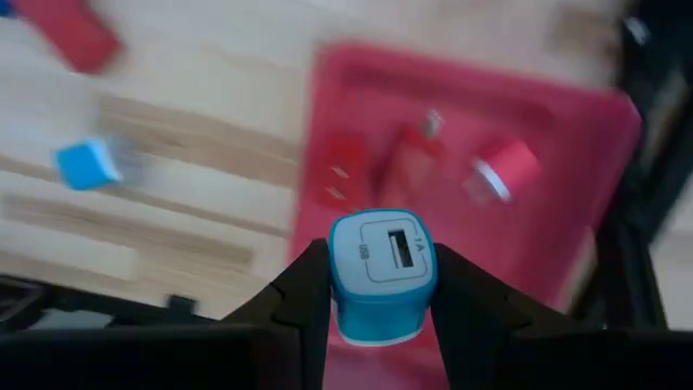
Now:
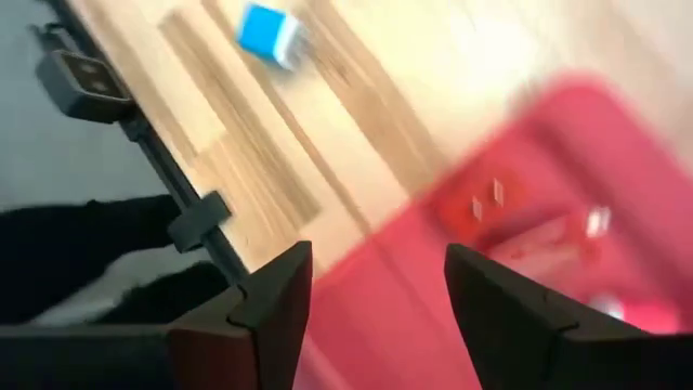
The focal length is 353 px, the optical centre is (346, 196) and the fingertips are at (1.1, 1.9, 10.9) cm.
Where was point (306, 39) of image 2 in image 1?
[124, 140]
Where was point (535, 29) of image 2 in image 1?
out of view
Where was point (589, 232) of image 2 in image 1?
[433, 134]
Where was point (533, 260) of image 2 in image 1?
[412, 176]
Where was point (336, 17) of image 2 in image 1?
[132, 103]
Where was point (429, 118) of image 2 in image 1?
[266, 126]
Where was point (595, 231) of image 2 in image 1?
[436, 130]
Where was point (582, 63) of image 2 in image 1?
out of view
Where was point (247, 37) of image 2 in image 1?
[76, 182]
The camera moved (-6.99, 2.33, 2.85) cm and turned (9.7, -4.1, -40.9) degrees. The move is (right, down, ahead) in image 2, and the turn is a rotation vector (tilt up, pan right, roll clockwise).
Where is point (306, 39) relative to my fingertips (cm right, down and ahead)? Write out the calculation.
In image 1: (124, 140)
Lens distortion: small
Corrected for the turn = (124, 140) rotated by (-9.7, 4.1, 40.9) degrees = (228, 83)
Parallax in x = 228 - 306 = -78 px
Pixels from centre = 228 - 346 = -118 px
Depth = (focal length * move right - pixels from centre * move ahead) / parallax = (353 * (-6.99) - (-118) * 2.85) / (-78) = (-2467.47 - (-336.3)) / (-78) = -2131.17 / (-78) = 27.3 cm
Right of the camera: about -3.2 cm
Down from the camera: about -12.3 cm
From the fingertips = (right, down, depth) - fingertips = (-3.2, -12.3, 27.3) - (1.1, 1.9, 10.9) = (-4.3, -14.2, 16.4) cm
Between the fingers? no
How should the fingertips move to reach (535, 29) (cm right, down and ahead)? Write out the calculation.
In image 1: out of view, so can't triangulate
Depth: about 23.8 cm
Right of the camera: about 12.9 cm
Down from the camera: about -11.4 cm
From the fingertips = (right, down, depth) - fingertips = (12.9, -11.4, 23.8) - (1.1, 1.9, 10.9) = (11.8, -13.3, 12.9) cm
Between the fingers? no
